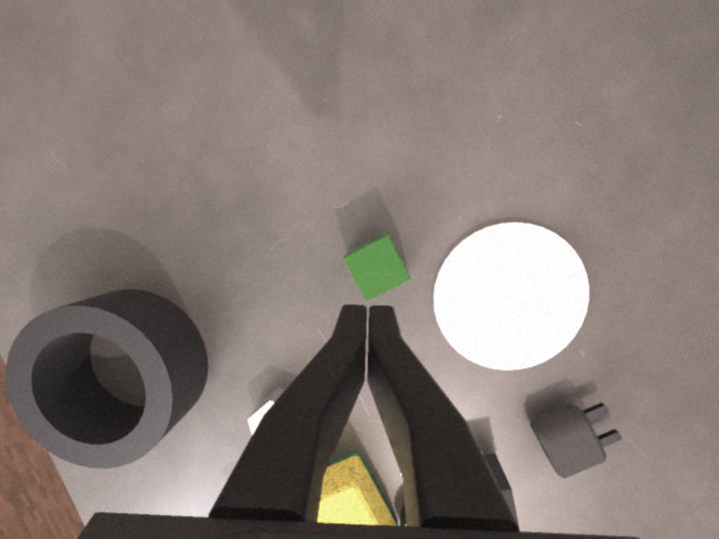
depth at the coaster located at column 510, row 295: 25 cm.
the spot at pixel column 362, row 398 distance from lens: 28 cm.
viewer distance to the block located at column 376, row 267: 23 cm.
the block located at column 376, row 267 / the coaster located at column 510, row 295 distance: 10 cm.
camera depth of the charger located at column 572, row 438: 24 cm.
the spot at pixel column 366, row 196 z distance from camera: 25 cm.
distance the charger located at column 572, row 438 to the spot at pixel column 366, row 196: 21 cm.
